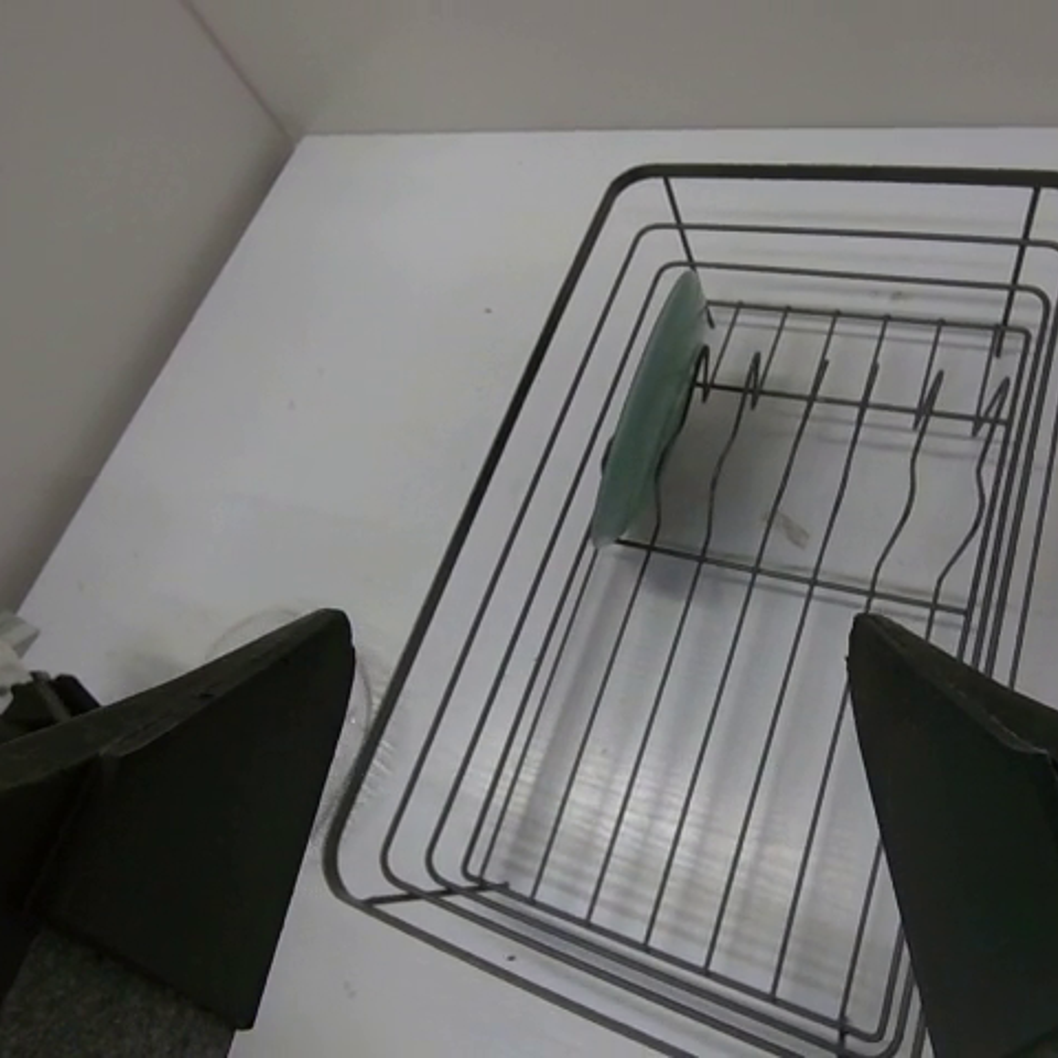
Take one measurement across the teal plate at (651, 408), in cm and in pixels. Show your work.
Physical size ≈ 13.5 cm
Edge pixels: (609, 540), (696, 279)
Size in the image = √((696 - 609)² + (540 - 279)²) = 275 px
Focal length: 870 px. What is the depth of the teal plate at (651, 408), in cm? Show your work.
Distance = focal length · physical size / size in the image = 870 · 13.5 / 275 = 42.7 cm
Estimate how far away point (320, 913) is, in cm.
46.8
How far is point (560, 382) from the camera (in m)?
0.58
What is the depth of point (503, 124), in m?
0.71
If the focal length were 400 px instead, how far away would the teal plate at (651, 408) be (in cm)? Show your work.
Distance = focal length · physical size / size in the image = 400 · 13.5 / 275 = 19.6 cm
